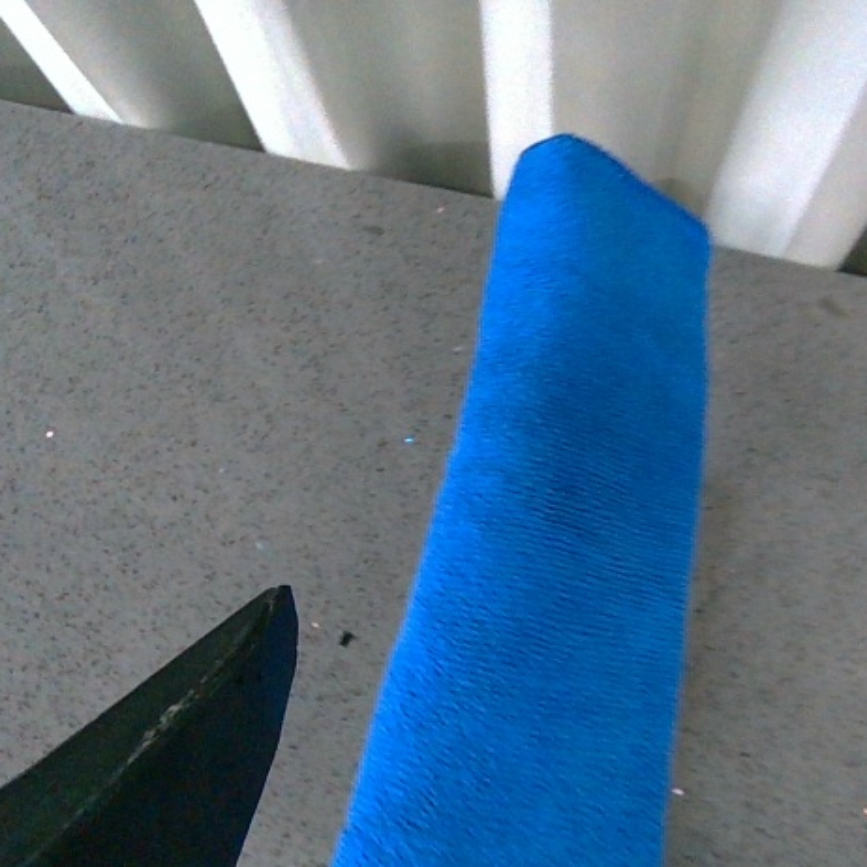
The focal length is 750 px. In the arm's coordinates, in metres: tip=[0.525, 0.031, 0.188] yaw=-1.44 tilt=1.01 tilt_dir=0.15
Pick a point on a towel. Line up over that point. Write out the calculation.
Towel: pixel (556, 565)
Going straight down, the gripper lands at: (556, 750)
Offset right in the image ≈ 0.000 m
Offset up in the image ≈ 0.058 m
Image right, in the arm's axes = (cos(yaw), sin(yaw)) = (cos(-1.44), sin(-1.44)) = (0.130, -0.991)
Image up, in the arm's axes = (-sin(yaw), cos(yaw)) = (0.991, 0.130)
Move = offset right × image right + offset up × image up = 0.000 × (0.130, -0.991) + 0.058 × (0.991, 0.130) = (0.057, 0.008) m
Target = tip + move = (0.525, 0.031) + (0.057, 0.008) = (0.582, 0.039) m
Distance to move = √(0.057² + 0.008²) = 0.058 m
Lined up already (within 0.02 m)? 0.058 ≥ 0.02, so no
